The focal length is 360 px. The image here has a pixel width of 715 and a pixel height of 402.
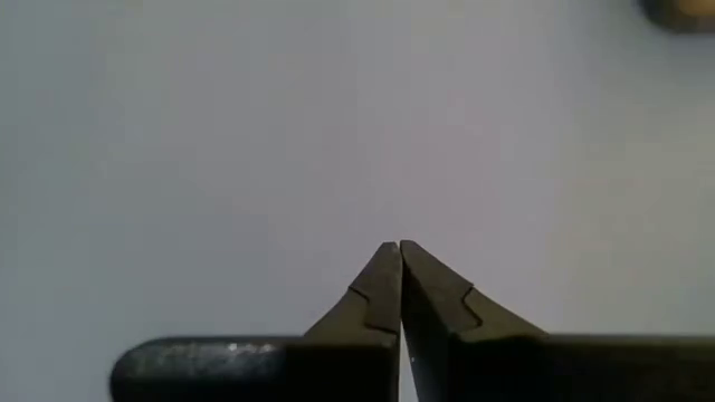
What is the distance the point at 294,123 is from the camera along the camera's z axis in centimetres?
24.0

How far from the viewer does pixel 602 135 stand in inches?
9.57

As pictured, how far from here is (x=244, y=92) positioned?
0.249 metres

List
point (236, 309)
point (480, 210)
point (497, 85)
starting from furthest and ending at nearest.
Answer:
point (497, 85), point (480, 210), point (236, 309)

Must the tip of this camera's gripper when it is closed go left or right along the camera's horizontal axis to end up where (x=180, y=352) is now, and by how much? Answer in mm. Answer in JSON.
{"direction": "left", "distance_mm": 27}

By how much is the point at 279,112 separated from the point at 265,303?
0.408 feet

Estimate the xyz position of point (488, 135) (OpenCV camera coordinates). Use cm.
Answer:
(8.7, -4.5, 24.1)

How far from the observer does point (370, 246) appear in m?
0.211

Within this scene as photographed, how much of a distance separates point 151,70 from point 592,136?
308 mm

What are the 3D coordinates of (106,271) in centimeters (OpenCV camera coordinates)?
(-14.1, 3.8, 20.2)

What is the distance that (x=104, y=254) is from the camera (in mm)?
205

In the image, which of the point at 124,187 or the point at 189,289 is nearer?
the point at 189,289

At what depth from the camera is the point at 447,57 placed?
264mm

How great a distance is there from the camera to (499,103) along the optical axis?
0.822 feet

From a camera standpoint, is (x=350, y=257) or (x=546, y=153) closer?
(x=350, y=257)

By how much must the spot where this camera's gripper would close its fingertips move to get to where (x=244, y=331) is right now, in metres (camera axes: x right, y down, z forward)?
(-0.071, 0.049, 0.083)

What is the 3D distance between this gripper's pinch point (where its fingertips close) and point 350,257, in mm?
101

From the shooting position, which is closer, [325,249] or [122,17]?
[325,249]

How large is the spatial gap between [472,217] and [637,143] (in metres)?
0.130

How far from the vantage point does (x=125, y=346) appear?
0.188m

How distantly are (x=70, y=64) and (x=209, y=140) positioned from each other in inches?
4.86

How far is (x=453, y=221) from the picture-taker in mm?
218

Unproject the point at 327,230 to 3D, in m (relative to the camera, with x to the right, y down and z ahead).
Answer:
(-0.018, 0.016, 0.213)

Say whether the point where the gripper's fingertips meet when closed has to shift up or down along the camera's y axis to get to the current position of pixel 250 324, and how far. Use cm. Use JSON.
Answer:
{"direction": "down", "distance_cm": 4.6}

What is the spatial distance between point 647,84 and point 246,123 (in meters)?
0.287

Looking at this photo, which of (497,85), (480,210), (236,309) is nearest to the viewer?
(236,309)

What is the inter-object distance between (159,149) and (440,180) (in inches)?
7.10
